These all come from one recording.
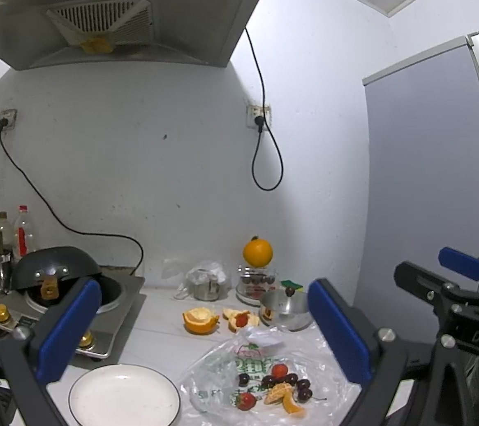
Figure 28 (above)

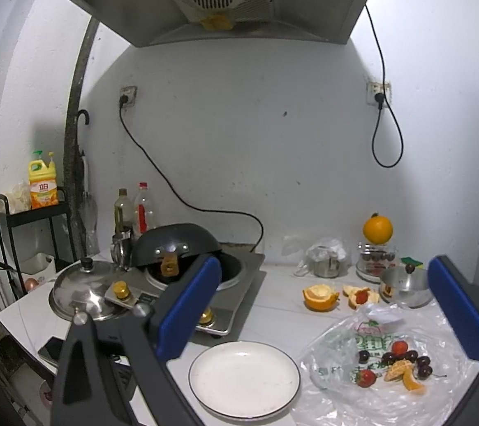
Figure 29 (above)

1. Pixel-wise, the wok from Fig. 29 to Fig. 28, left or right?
Left
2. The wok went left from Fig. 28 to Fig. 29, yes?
No
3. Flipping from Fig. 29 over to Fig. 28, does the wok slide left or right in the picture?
Left
